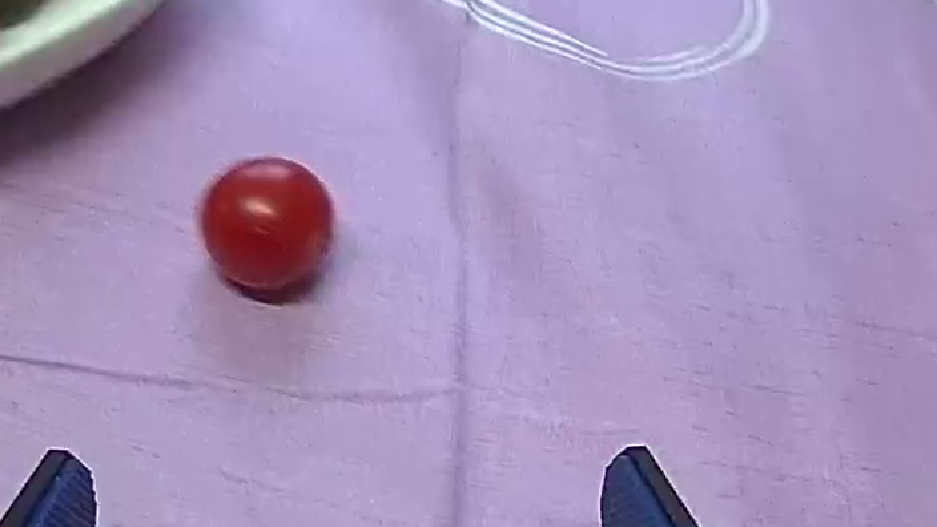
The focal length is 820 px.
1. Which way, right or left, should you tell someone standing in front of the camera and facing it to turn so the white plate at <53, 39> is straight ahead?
right
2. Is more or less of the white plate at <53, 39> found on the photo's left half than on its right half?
more
